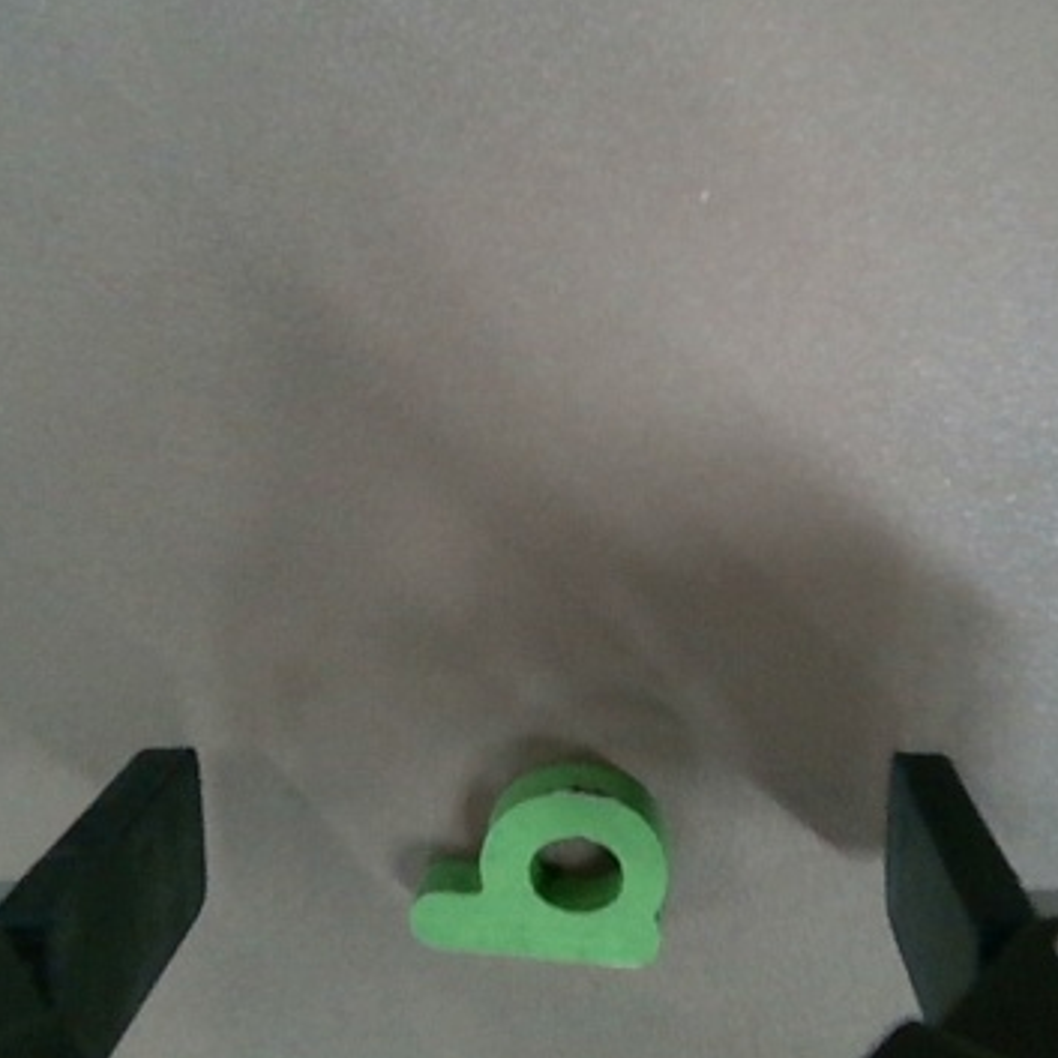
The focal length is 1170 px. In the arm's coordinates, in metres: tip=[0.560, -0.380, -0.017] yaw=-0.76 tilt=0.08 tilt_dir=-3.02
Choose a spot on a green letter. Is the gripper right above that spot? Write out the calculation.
Green letter: pixel (555, 873)
Where the gripper would land: (545, 817)
Offset right in the picture ≈ 0.003 m
Offset up in the picture ≈ 0.000 m
Picture right, in the arm's axes = (cos(yaw), sin(yaw)) = (cos(-0.76), sin(-0.76)) = (0.725, -0.689)
Picture up, in the arm's axes = (-sin(yaw), cos(yaw)) = (0.689, 0.725)
Move = offset right × picture right + offset up × picture up = 0.003 × (0.725, -0.689) + 0.000 × (0.689, 0.725) = (0.002, -0.002) m
Target = tip + move = (0.560, -0.380) + (0.002, -0.002) = (0.562, -0.382) m
Distance to move = √(0.002² + (-0.002)²) = 0.003 m
Lined up (within 0.02 m)? 0.003 < 0.02, so yes
